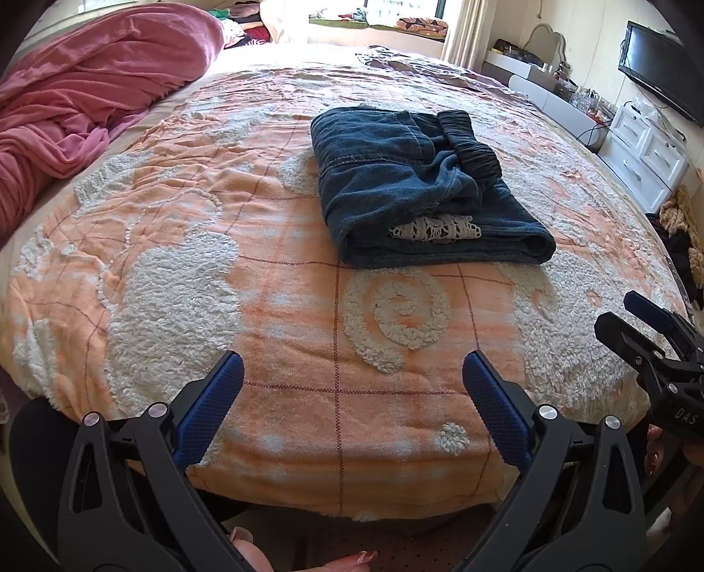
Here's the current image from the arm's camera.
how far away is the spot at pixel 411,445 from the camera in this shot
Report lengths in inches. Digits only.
4.3
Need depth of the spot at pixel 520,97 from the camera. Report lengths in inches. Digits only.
30.4
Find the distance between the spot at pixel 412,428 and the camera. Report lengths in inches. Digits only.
4.5
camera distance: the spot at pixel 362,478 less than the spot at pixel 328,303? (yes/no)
Yes.
